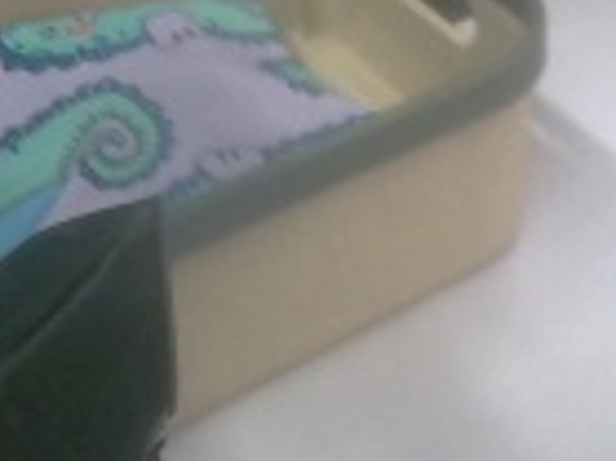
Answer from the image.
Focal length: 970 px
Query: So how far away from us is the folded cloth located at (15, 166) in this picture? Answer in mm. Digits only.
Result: 331
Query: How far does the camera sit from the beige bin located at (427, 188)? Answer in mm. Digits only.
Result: 288
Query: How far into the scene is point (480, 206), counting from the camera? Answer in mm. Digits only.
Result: 307
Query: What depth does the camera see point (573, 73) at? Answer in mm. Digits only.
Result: 404
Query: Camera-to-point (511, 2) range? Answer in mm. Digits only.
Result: 301
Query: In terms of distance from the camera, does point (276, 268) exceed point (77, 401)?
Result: yes
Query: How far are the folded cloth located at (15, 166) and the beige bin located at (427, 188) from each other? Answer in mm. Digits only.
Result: 136
